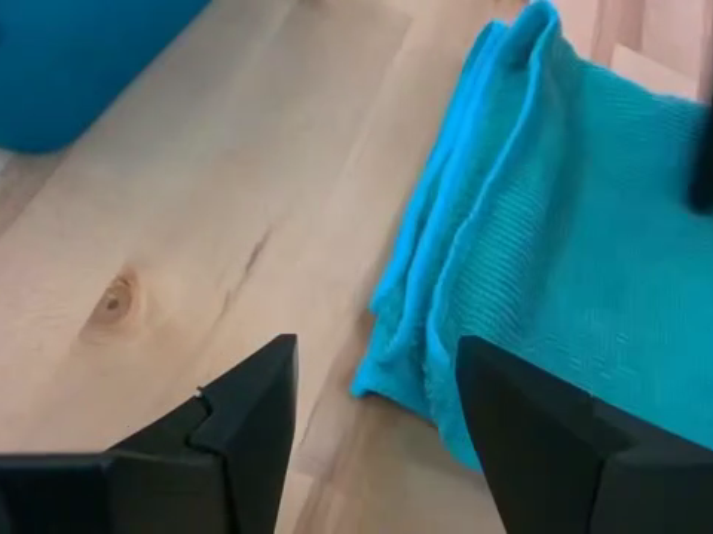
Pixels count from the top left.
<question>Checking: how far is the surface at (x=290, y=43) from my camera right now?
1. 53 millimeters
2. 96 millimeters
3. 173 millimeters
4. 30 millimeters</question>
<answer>3</answer>
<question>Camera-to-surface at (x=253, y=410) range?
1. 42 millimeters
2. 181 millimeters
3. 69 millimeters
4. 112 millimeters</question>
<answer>3</answer>
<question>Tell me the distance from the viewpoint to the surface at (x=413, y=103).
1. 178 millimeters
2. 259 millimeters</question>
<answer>1</answer>
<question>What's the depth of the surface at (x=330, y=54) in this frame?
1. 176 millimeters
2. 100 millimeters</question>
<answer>1</answer>
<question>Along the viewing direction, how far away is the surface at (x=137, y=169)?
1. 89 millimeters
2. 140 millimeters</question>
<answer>2</answer>
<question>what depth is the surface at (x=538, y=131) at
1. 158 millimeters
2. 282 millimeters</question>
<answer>1</answer>
